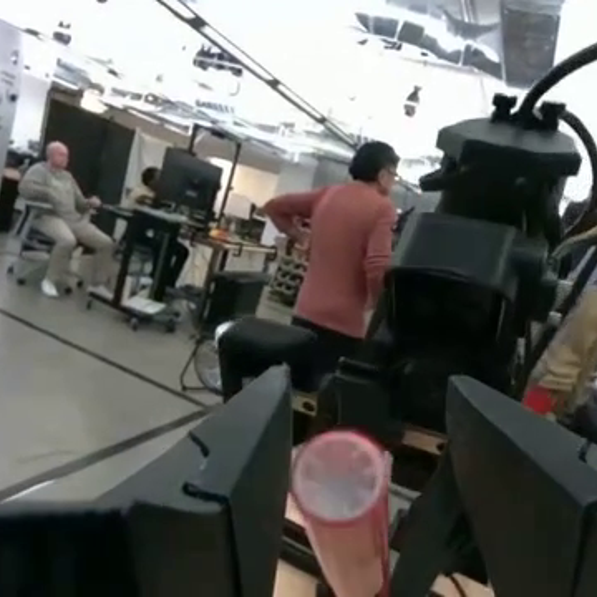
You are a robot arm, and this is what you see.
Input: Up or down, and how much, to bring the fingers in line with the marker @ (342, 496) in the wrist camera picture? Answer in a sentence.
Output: According to the wrist camera, the marker @ (342, 496) sits relative to the claw's center line at 1.0 cm down.
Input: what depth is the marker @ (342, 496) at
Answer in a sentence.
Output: From where the picture was taken, the marker @ (342, 496) is about 9.7 cm away.
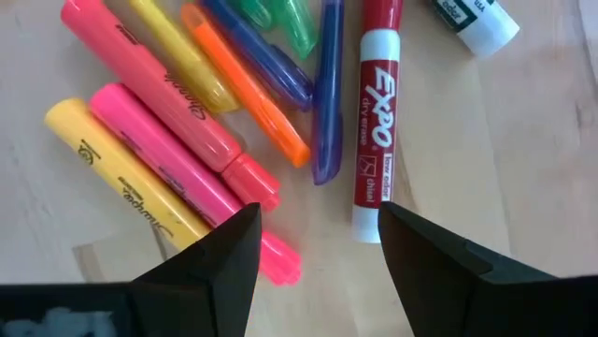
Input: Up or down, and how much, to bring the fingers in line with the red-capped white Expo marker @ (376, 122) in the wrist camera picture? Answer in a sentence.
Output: According to the wrist camera, the red-capped white Expo marker @ (376, 122) sits relative to the claw's center line at 2.7 cm up.
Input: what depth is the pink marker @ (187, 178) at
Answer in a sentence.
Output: From where the picture was taken, the pink marker @ (187, 178) is about 13.4 cm away.
